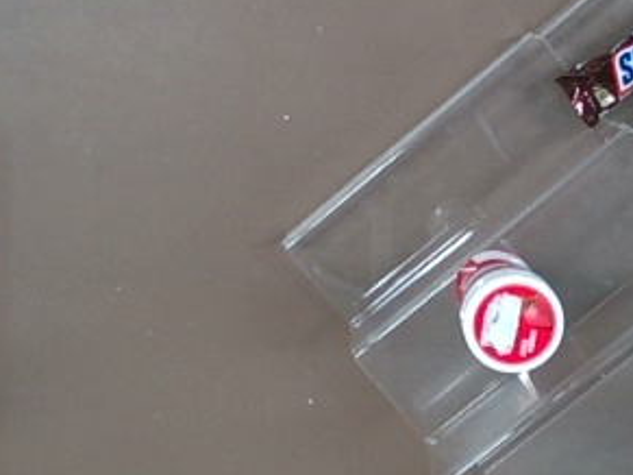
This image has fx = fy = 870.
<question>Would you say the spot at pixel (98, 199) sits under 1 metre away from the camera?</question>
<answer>yes</answer>
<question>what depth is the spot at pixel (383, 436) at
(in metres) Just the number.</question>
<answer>0.635</answer>
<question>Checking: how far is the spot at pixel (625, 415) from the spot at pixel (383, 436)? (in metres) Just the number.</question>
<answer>0.182</answer>
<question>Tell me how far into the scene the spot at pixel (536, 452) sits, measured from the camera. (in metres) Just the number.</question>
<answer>0.525</answer>
